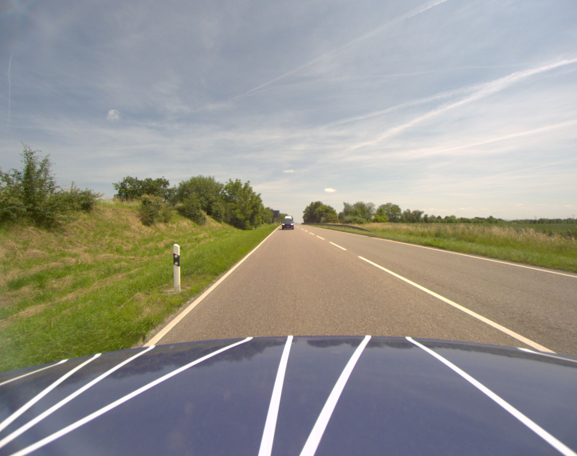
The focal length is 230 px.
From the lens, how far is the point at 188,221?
2027 cm

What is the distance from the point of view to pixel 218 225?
86.3ft

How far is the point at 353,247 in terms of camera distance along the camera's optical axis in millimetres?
12461

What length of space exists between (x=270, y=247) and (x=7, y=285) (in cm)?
972

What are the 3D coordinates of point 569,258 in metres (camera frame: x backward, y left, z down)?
(-7.36, -9.04, 0.98)

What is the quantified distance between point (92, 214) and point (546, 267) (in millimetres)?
17483

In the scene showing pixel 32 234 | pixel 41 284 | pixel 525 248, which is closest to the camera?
pixel 41 284

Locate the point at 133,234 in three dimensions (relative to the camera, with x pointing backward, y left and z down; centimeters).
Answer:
(-1191, 797, 33)

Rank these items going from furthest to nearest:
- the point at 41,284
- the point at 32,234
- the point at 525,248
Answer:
the point at 525,248 > the point at 32,234 > the point at 41,284

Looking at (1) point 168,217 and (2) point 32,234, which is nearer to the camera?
(2) point 32,234

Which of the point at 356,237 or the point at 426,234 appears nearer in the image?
the point at 426,234

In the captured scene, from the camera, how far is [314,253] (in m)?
10.8

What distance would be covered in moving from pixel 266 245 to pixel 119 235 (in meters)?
7.69

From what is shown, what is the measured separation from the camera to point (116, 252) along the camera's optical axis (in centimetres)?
941

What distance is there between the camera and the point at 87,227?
995 centimetres

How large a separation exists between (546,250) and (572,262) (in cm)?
183

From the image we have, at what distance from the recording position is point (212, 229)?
2334 cm

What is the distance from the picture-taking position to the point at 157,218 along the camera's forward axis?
14472 millimetres

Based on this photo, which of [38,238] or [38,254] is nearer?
[38,254]

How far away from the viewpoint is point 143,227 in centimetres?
1360

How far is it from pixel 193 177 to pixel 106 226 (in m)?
27.1

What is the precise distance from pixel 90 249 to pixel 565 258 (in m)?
16.6

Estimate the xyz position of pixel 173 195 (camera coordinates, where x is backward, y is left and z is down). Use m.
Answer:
(-42.17, 21.15, -6.02)
